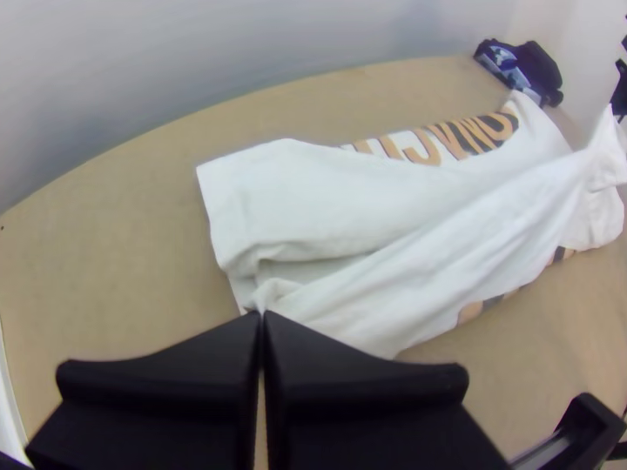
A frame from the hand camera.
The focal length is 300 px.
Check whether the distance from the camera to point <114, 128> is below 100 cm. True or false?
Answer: true
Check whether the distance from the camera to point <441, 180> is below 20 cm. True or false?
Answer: false
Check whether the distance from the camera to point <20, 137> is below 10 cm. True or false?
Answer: false
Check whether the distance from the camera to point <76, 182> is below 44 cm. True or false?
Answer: true
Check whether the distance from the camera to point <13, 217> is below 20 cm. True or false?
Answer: false
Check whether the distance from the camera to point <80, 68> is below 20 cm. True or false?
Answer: false
